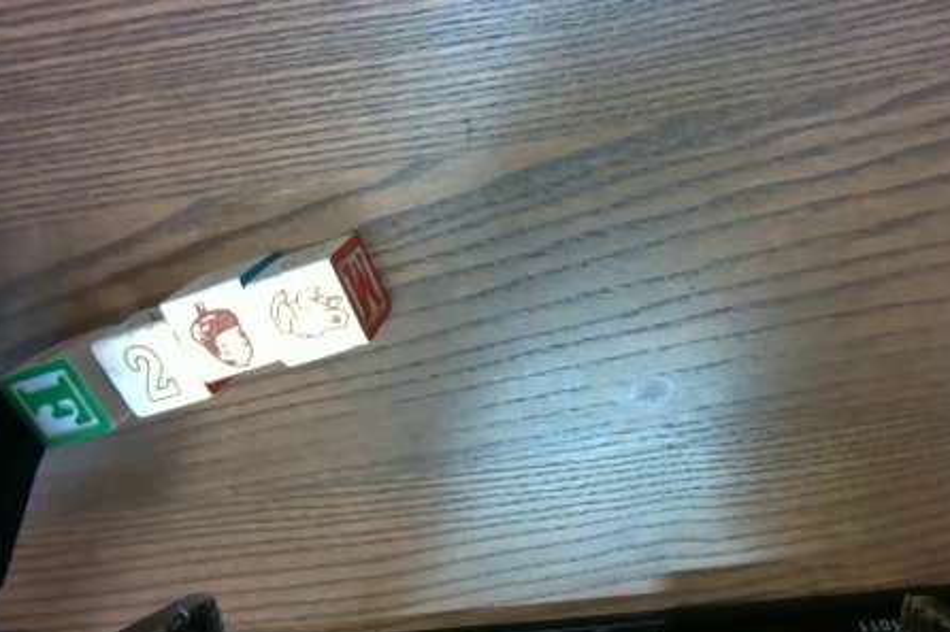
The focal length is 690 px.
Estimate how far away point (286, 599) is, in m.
0.314
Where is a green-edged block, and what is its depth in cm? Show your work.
Location: (47, 394)
Opposite edges: (30, 367), (82, 440)
Span in the image = √((82 - 30)² + (440 - 367)²) = 90 px
Actual span ≈ 2.9 cm
Depth = focal length × actual span / span in the image = 690 × 2.9 / 90 = 22.2 cm
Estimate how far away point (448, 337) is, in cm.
25.0
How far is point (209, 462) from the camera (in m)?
0.281
